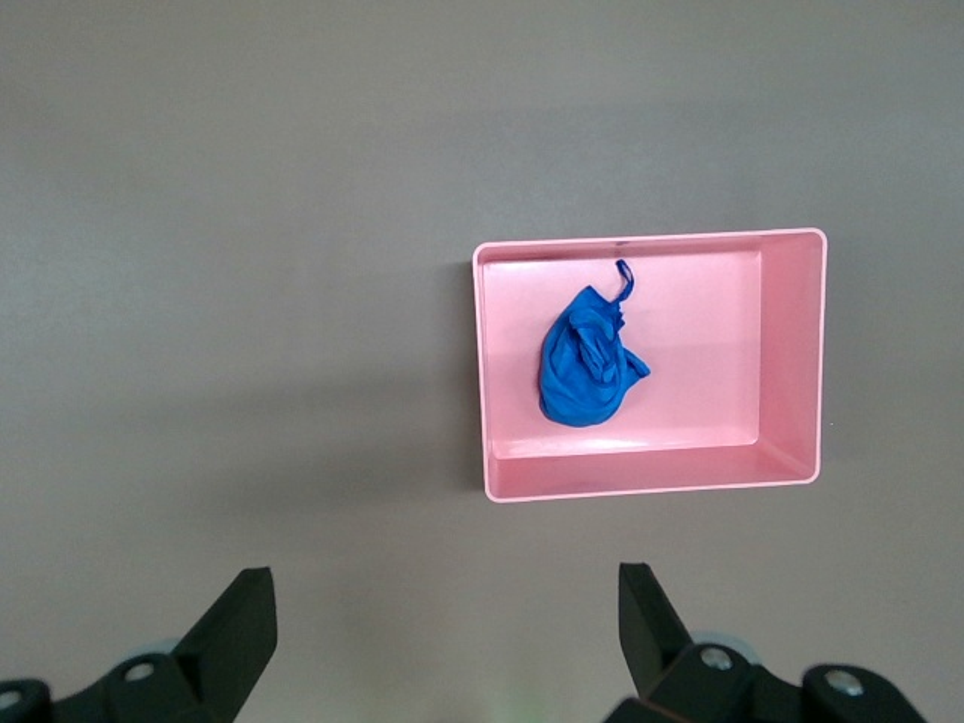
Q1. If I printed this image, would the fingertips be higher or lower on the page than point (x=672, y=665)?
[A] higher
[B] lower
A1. A

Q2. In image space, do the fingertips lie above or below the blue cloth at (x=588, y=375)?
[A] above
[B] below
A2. B

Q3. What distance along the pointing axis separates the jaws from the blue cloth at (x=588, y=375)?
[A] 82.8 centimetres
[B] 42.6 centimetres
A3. B

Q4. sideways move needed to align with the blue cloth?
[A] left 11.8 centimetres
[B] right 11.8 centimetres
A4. B

